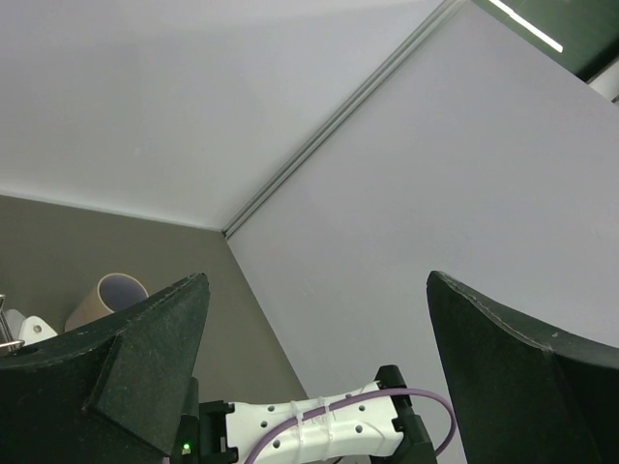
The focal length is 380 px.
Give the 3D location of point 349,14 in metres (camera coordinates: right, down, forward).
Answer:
(0.079, -0.490, 0.840)

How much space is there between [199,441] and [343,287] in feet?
2.250

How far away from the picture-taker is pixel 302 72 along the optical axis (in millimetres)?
900

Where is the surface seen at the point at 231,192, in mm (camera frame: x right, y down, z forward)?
(-243, -117, 1108)

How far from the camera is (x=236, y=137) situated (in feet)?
3.123

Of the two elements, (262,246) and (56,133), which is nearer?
(56,133)

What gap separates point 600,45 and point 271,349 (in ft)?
7.969

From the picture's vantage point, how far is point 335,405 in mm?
396

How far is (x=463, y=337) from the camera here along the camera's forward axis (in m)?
0.111

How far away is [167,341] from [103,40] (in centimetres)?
69.4

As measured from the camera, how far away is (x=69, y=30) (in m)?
0.587

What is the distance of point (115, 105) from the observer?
720 millimetres

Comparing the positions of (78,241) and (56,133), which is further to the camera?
(78,241)

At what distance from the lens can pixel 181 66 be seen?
2.390 ft

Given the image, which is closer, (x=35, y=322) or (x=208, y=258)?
(x=35, y=322)

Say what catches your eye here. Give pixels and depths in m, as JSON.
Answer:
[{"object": "pink handled mug", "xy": [106, 295], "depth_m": 0.631}]

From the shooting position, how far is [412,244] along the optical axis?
0.924 metres

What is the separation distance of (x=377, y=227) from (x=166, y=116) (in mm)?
561
